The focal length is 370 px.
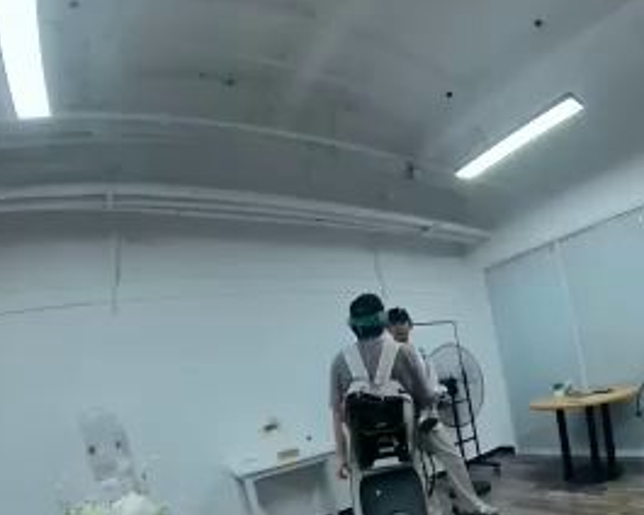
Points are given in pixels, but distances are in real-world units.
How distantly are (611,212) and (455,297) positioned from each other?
78.04 inches

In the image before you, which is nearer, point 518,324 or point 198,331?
point 198,331

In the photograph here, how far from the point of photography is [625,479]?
5.701 feet

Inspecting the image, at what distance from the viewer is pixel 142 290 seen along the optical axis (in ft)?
9.90

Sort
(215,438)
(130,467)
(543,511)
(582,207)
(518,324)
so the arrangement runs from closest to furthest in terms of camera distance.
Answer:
(543,511), (130,467), (215,438), (582,207), (518,324)

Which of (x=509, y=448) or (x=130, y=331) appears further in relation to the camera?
(x=509, y=448)

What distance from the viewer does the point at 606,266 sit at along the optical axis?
9.225ft

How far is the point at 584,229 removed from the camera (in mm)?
3087

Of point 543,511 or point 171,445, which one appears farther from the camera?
point 171,445

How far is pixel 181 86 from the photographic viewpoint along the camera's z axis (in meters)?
3.12

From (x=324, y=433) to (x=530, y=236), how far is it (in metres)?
3.01

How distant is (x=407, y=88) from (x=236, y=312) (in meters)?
2.46

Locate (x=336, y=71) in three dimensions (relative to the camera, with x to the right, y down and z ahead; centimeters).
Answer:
(5.2, -156.8, 319.5)

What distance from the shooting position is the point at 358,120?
374.6 centimetres

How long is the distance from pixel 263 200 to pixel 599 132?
320.5 centimetres

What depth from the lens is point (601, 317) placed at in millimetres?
2769

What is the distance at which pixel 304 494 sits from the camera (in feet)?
8.83

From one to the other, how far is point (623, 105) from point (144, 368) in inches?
186.80

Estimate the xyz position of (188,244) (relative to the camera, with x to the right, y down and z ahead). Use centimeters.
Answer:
(-112.0, -13.5, 329.8)

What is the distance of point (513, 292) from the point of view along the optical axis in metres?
3.80

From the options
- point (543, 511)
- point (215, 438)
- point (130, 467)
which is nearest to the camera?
point (543, 511)

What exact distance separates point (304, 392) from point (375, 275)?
1.41m

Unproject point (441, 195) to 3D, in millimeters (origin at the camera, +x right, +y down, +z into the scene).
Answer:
(1348, -773, 4292)
